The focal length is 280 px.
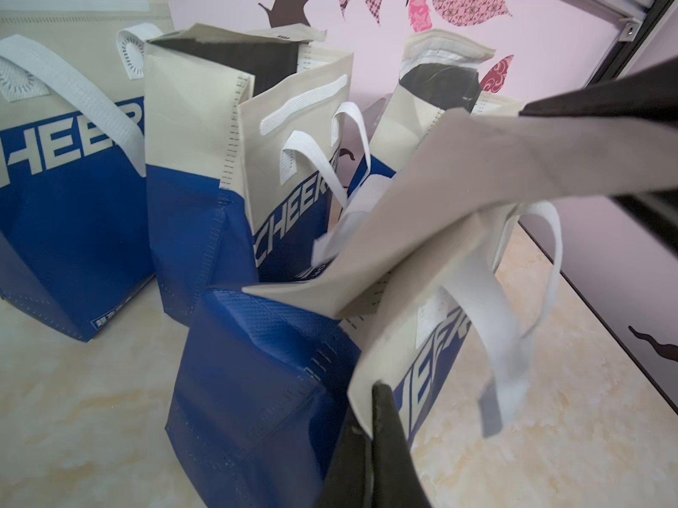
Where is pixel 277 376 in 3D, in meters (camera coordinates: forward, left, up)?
(0.097, 0.019, -0.037)

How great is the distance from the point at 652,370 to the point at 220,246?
762 millimetres

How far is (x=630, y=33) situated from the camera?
1.568 feet

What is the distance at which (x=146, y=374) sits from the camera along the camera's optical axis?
0.303 m

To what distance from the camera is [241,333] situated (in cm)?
9.9

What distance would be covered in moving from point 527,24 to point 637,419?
0.631 m

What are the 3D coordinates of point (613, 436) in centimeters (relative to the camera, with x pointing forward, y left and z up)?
(35.3, -36.8, -22.9)

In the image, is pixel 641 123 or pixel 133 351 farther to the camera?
pixel 133 351

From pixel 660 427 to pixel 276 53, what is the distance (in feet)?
2.131

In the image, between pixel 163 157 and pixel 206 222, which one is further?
pixel 206 222

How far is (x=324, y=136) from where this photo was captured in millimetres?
246

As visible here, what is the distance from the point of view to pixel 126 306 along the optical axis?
0.341 meters

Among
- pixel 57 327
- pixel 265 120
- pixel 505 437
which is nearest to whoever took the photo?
pixel 265 120

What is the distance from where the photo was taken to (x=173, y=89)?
15.6cm

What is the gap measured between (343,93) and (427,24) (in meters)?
0.341

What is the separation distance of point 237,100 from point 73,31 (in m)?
0.130

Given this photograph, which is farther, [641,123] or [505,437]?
[505,437]

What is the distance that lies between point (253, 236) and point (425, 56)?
0.775 feet

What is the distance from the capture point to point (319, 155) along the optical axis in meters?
0.223

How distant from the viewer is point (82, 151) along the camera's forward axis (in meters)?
0.207

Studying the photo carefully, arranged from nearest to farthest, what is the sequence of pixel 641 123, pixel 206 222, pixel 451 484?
pixel 641 123
pixel 206 222
pixel 451 484

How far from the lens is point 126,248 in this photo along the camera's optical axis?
10.49 inches

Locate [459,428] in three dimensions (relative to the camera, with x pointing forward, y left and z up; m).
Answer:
(0.326, -0.142, -0.190)
